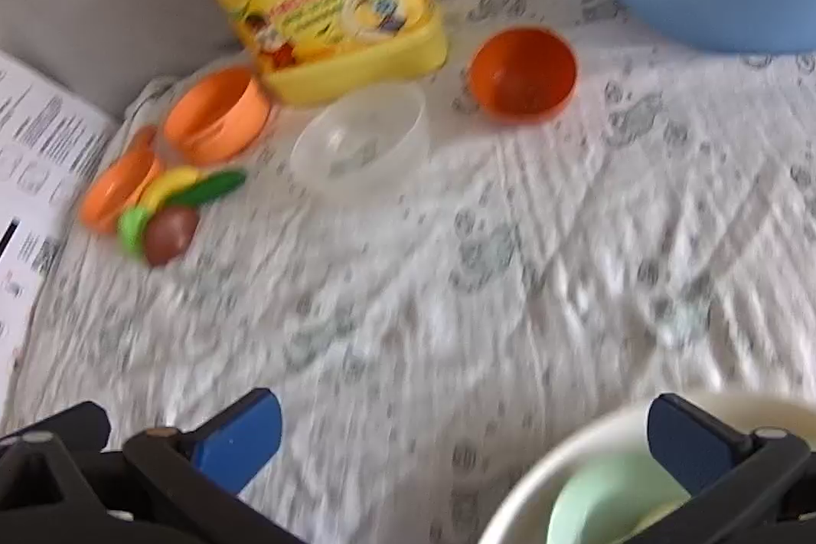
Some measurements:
Operator: Give your best guess for how wide the small orange bowl at (523, 73) is. Answer in m.
Robot: Approx. 0.065 m.
Operator: Is the small orange bowl at (523, 73) farther from the camera than the white plate at (519, 523), or is it the other way around?
Robot: The small orange bowl.
Operator: Work out how far the white plate at (519, 523) is from the small orange bowl at (523, 73). Answer in m.
Robot: Approx. 0.263 m.
